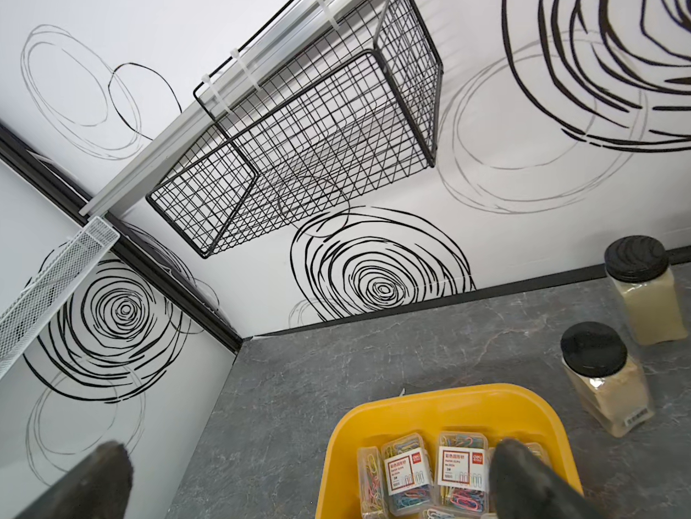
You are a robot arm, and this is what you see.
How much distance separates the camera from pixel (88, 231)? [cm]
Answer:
About 61.6 cm.
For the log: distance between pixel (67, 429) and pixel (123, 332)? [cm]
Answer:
About 17.6 cm.
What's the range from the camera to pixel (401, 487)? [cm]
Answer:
About 41.4 cm.
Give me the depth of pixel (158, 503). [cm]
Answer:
About 68.7 cm.
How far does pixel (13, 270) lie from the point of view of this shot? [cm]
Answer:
About 57.5 cm.
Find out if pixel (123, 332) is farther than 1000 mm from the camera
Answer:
No.
